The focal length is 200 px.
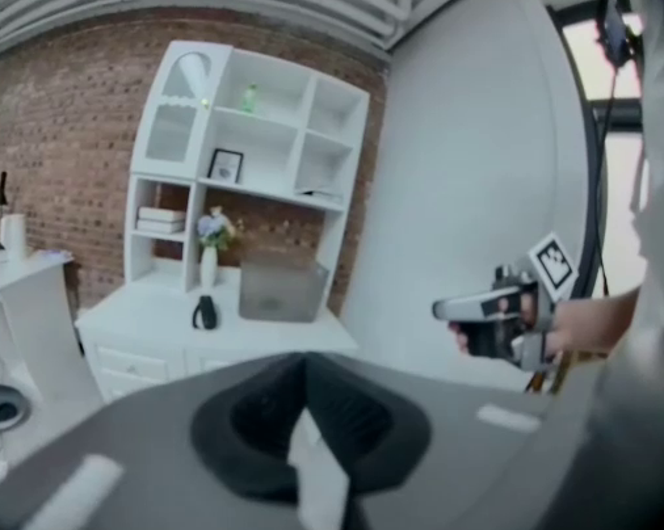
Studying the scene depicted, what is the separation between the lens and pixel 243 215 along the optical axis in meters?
1.031

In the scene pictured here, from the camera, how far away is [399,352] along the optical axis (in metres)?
0.959

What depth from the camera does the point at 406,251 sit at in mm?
1015

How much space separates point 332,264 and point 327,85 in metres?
0.921

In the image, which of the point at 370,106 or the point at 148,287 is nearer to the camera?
the point at 148,287

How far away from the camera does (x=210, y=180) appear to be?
0.672 metres

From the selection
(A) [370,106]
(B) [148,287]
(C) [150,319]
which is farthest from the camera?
(A) [370,106]

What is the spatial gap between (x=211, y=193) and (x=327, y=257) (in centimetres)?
74.3

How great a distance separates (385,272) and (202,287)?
0.984 meters

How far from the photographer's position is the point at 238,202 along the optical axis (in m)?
0.999

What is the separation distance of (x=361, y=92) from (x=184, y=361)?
4.594 feet

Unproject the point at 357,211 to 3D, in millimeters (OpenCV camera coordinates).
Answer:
(181, -366, 1341)

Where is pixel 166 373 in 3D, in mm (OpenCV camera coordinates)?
(-525, 367, 465)

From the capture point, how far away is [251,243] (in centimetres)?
109.2

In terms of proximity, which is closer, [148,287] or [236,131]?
[148,287]

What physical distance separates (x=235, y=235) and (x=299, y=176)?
1.658 feet

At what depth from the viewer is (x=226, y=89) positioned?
666mm

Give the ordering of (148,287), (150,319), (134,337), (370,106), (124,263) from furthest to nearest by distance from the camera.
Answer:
1. (370,106)
2. (124,263)
3. (148,287)
4. (150,319)
5. (134,337)

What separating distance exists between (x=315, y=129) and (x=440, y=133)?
0.669 metres

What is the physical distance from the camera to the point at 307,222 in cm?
119.7

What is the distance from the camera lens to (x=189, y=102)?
52.4cm

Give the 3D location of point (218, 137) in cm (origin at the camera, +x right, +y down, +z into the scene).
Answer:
(-57.3, -67.2, 80.3)

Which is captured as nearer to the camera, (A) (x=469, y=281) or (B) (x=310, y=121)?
(A) (x=469, y=281)
